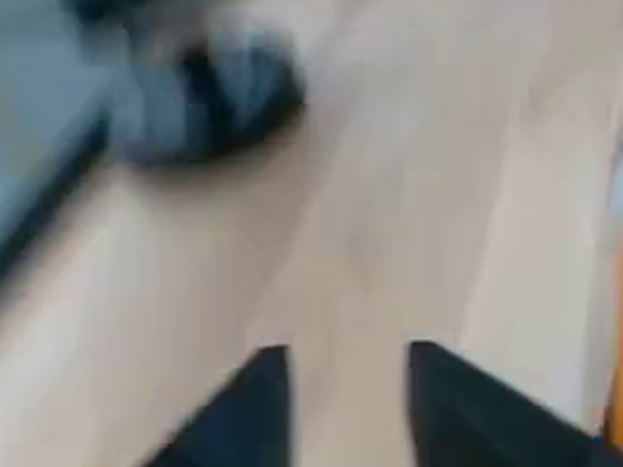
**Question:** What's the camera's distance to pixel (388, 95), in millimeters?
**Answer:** 443 millimeters.

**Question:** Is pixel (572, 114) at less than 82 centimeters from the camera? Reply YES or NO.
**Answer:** YES.

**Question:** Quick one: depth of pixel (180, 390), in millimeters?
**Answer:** 326 millimeters.

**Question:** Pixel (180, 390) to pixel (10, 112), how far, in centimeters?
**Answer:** 253.8 centimeters.

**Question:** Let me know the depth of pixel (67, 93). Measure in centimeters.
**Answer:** 258.9 centimeters.

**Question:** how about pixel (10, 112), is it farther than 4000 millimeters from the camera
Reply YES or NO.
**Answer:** NO.

